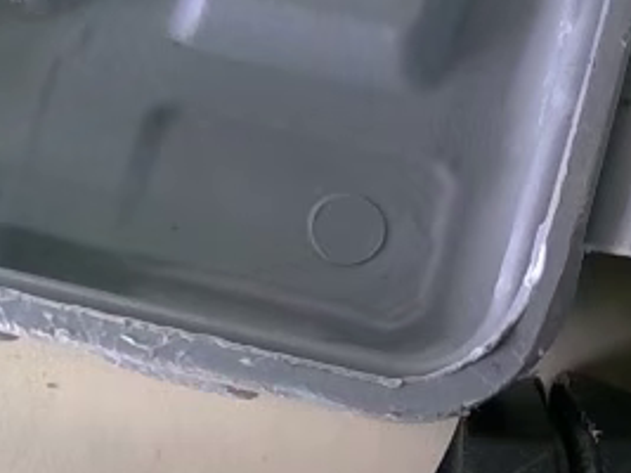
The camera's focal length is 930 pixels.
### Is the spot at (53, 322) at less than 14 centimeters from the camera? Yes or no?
yes

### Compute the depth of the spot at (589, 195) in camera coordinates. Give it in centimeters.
approximately 8.5 centimeters

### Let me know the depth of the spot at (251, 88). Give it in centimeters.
approximately 10.7 centimeters

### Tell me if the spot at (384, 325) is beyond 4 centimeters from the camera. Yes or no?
yes

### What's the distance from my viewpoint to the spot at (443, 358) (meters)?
approximately 0.084 meters

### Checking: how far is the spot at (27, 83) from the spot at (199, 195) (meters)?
approximately 0.023 meters

